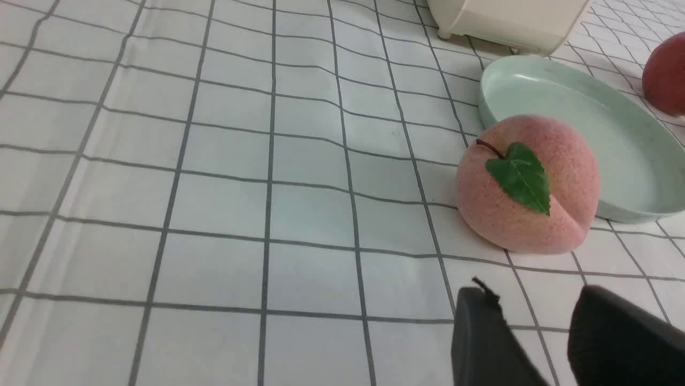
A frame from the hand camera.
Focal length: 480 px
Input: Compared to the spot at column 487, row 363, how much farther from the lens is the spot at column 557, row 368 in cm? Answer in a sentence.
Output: The distance from the camera to the spot at column 557, row 368 minus the distance to the spot at column 487, row 363 comes out to 15.0 centimetres.
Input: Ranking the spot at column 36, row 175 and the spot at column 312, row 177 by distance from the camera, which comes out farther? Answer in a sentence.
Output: Out of the spot at column 36, row 175 and the spot at column 312, row 177, the one further from the camera is the spot at column 312, row 177.
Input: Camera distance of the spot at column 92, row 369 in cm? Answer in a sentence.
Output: The distance from the camera to the spot at column 92, row 369 is 18.3 centimetres.
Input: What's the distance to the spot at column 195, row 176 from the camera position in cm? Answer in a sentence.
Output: The spot at column 195, row 176 lies at roughly 25.9 centimetres from the camera.
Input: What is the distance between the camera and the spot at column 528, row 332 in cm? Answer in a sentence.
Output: Looking through the camera, the spot at column 528, row 332 is about 24.8 centimetres away.
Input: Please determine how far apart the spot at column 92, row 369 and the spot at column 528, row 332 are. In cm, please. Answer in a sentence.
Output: The spot at column 528, row 332 lies at a distance from the spot at column 92, row 369 of about 20.0 centimetres.
